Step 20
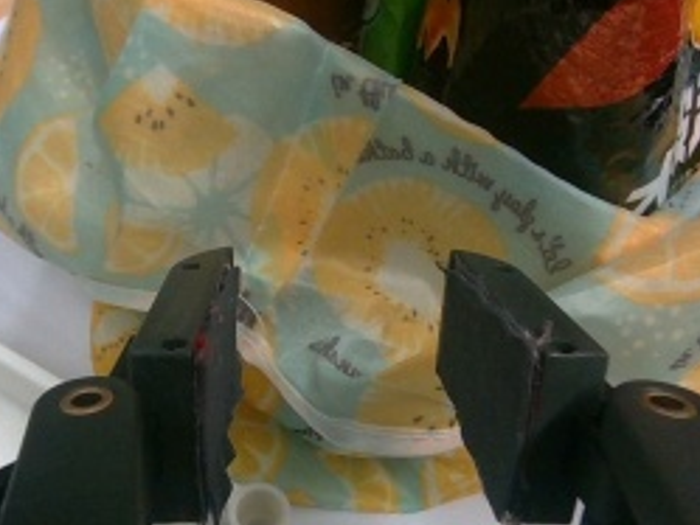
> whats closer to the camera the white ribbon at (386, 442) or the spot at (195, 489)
the spot at (195, 489)
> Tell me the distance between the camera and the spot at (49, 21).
14.5 centimetres
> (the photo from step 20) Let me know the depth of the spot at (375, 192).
13.3 centimetres
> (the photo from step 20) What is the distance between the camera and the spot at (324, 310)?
14.0 centimetres
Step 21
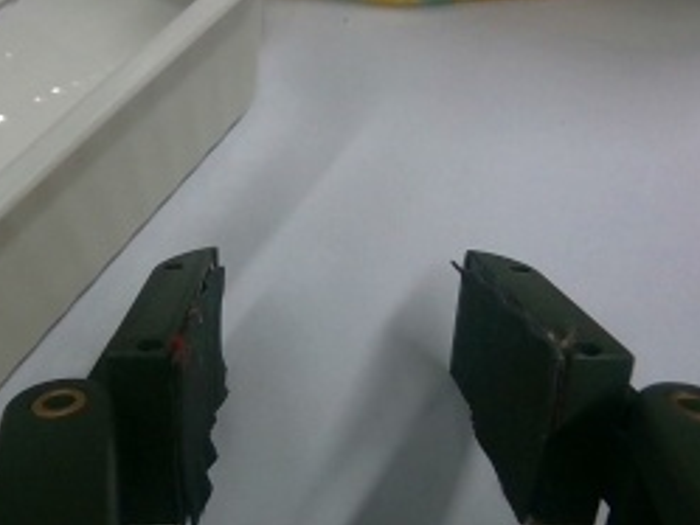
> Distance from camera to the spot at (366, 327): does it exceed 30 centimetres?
no
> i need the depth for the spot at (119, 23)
14.4 centimetres
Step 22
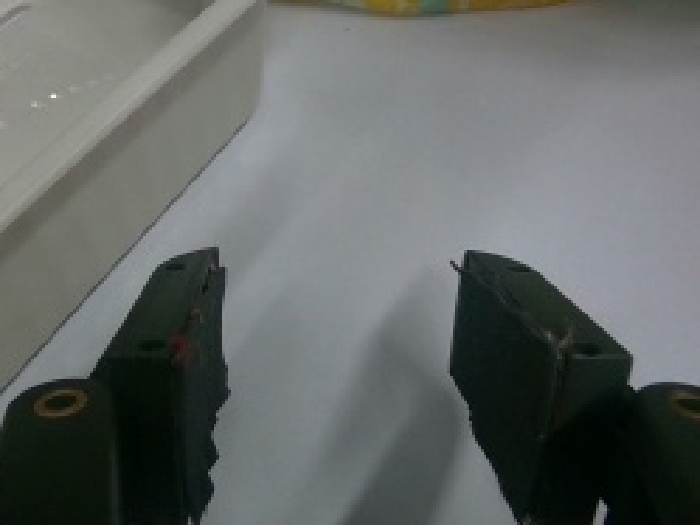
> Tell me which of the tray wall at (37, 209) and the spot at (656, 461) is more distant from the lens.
the tray wall at (37, 209)
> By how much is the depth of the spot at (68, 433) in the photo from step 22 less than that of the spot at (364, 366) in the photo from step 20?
7.4 centimetres
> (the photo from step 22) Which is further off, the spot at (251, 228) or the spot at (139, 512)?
the spot at (251, 228)
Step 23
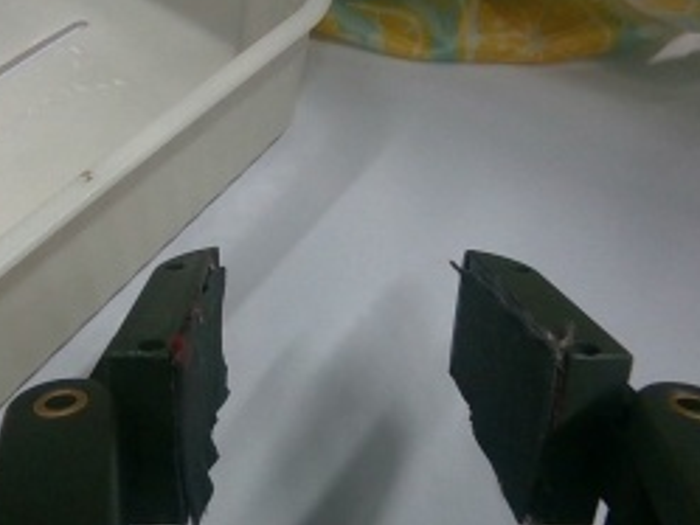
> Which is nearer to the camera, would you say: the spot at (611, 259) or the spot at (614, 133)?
the spot at (611, 259)
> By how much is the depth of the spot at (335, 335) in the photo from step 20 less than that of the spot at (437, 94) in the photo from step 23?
4.2 centimetres
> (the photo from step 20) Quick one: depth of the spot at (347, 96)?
12.3 centimetres
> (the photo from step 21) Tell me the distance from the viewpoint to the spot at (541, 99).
15.0 centimetres
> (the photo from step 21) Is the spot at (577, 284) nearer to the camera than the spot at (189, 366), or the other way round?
the spot at (189, 366)
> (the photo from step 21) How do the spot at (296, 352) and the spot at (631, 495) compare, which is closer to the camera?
the spot at (631, 495)
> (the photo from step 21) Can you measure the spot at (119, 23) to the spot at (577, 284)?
12.0 centimetres
